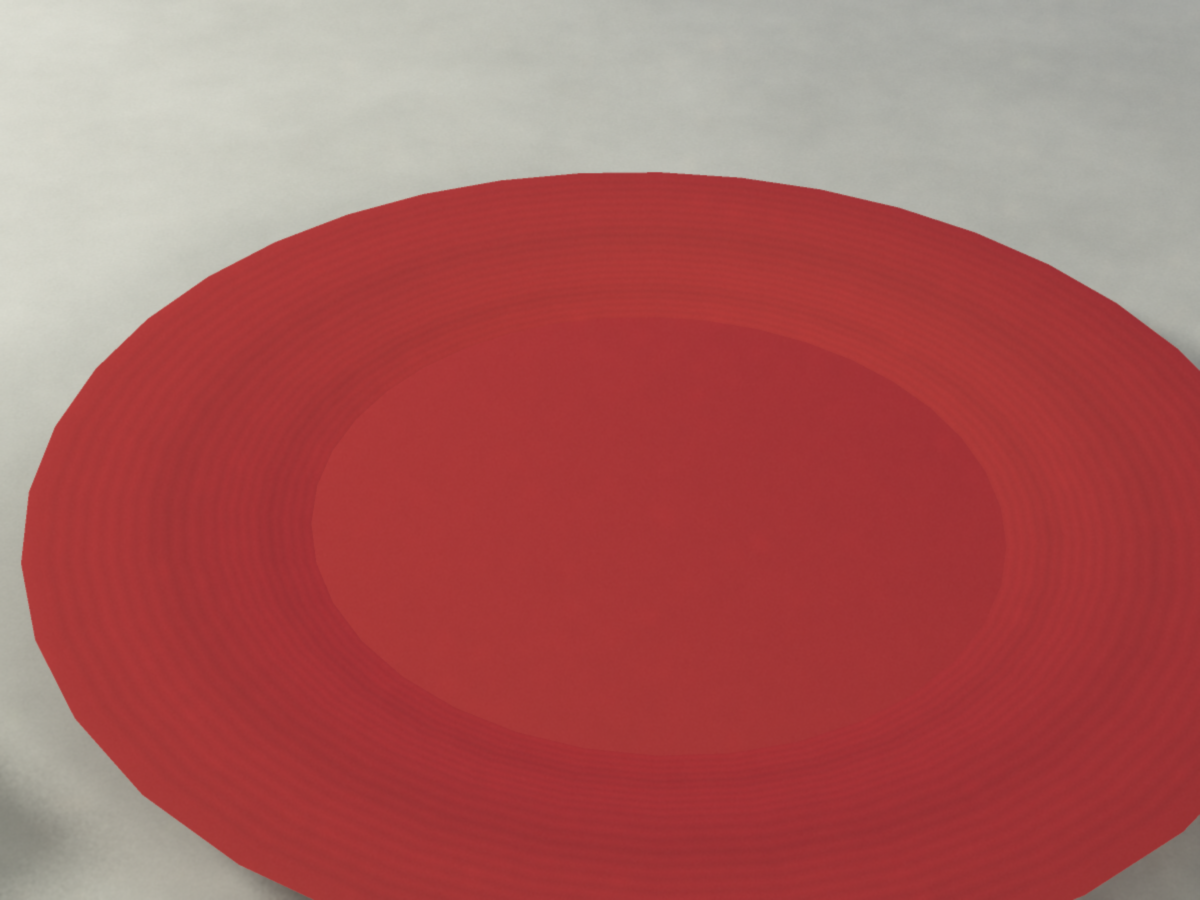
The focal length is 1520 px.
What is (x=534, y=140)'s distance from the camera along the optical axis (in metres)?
0.453

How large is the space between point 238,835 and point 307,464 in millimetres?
106

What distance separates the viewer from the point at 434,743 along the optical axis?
0.819 ft

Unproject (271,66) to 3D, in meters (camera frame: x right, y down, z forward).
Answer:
(-0.107, -0.125, 0.494)

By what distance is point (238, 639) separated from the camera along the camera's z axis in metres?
0.265

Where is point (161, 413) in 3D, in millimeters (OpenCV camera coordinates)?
(-91, -8, 314)

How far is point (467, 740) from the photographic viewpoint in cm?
25.2

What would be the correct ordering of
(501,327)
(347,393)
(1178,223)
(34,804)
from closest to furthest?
(34,804)
(347,393)
(501,327)
(1178,223)

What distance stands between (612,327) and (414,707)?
0.428 feet

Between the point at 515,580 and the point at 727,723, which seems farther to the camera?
the point at 515,580

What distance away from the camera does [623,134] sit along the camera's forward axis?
457 millimetres

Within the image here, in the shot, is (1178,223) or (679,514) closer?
(679,514)

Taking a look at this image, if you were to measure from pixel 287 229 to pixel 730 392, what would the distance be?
13.9cm

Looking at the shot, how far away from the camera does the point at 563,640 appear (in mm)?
275

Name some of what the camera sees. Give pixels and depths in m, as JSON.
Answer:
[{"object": "plate", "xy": [637, 554], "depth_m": 0.295}]

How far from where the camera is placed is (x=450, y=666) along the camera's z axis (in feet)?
0.884

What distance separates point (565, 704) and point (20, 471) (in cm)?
13.5

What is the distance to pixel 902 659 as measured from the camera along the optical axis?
273 mm
